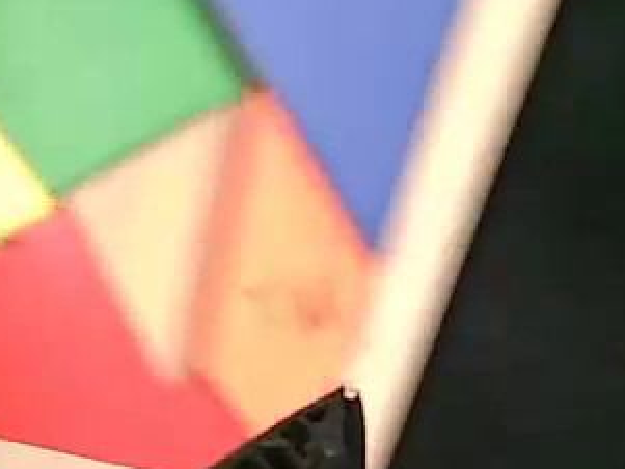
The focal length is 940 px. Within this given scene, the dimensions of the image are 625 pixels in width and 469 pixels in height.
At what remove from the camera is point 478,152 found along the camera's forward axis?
0.464 ft

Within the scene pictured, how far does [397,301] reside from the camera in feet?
0.510

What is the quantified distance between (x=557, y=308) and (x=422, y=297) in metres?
0.024

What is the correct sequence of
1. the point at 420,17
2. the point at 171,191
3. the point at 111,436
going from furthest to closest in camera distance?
the point at 111,436 → the point at 171,191 → the point at 420,17

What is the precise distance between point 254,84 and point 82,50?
2.6 cm

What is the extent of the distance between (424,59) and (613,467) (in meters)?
0.087

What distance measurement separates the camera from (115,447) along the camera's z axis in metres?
0.178

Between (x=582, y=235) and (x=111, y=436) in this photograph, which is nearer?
(x=582, y=235)

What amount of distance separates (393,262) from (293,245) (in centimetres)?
1.6

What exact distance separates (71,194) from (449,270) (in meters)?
0.061

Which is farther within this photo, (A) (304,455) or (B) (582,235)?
(B) (582,235)

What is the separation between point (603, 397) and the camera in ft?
0.537

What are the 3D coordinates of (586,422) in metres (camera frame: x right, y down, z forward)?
(0.050, 0.034, 0.167)

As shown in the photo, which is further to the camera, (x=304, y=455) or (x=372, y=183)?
(x=372, y=183)

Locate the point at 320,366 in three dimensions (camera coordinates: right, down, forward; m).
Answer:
(0.001, 0.023, 0.164)

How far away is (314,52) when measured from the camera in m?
0.139

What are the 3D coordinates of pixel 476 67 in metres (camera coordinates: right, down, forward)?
(0.024, -0.024, 0.136)

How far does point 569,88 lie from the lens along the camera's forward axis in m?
0.140

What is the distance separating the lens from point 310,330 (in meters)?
0.161

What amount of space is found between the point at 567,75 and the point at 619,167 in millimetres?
17

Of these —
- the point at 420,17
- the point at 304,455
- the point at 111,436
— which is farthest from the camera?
the point at 111,436

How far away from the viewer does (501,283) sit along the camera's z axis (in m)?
0.156

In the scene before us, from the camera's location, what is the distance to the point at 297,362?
164mm
